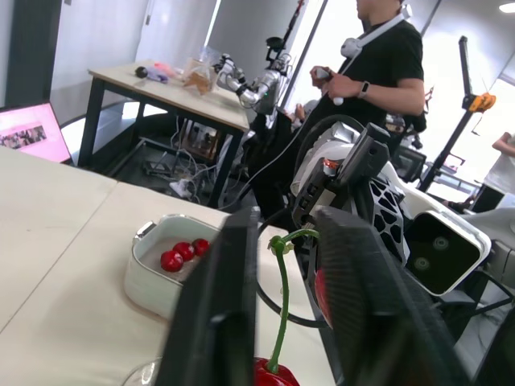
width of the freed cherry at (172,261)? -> 2.9 centimetres.
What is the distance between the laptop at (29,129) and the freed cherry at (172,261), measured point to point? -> 78.9 centimetres.
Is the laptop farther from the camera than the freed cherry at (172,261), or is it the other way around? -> The laptop.
